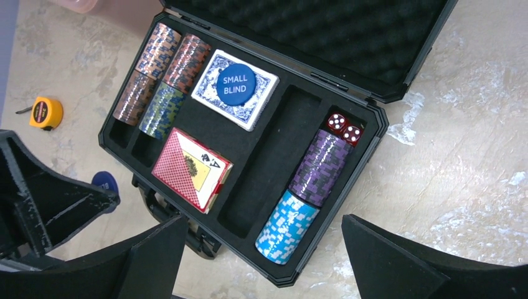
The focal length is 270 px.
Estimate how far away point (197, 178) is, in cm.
31.1
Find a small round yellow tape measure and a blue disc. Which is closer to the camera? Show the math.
Small round yellow tape measure: pixel (47, 110), depth: about 47.8 cm
Blue disc: pixel (237, 81), depth: about 30.2 cm
Comparison: 30.2 < 47.8
Answer: blue disc
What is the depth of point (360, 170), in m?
0.26
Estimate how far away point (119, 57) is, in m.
0.46
